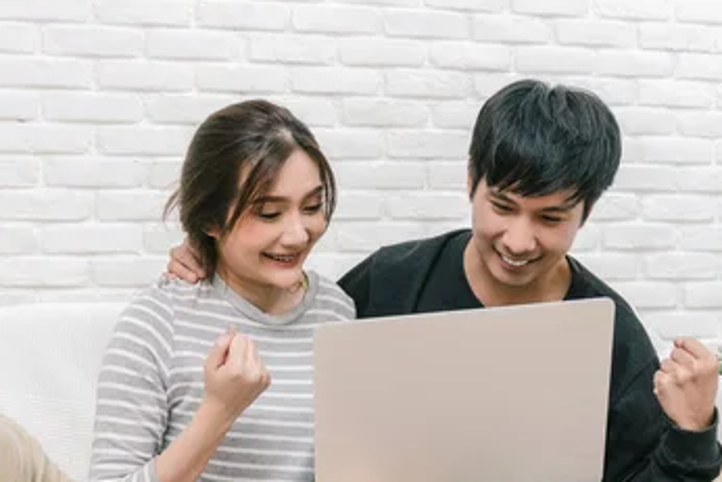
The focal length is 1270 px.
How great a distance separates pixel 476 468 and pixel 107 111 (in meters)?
1.30

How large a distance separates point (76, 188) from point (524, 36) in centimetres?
96

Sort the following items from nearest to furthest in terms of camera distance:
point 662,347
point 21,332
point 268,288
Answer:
point 268,288
point 21,332
point 662,347

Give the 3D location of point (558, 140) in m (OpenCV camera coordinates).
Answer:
(0.24, -0.12, 1.55)

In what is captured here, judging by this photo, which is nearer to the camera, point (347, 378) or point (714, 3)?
point (347, 378)

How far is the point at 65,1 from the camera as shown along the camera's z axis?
7.99ft

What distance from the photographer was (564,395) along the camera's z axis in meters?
1.39

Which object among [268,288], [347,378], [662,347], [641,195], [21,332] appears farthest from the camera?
[641,195]

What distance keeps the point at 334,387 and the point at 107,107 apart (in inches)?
51.1

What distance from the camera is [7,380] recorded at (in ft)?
6.05

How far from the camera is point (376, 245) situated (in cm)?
255

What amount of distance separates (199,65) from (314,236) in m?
1.05

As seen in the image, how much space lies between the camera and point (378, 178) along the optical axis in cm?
257

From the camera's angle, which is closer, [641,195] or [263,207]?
[263,207]

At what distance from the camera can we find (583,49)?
8.82ft

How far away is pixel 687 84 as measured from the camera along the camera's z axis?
2739mm

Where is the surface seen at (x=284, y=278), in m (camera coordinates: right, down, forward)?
(-0.09, 0.04, 1.50)

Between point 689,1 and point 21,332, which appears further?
point 689,1

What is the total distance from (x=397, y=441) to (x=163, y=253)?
1.21 metres

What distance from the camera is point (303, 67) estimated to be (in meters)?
2.54

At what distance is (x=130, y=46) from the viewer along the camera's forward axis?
246 centimetres

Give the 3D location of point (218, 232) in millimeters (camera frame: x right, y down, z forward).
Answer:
(-170, -10, 1532)

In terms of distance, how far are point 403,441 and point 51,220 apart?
1.26m
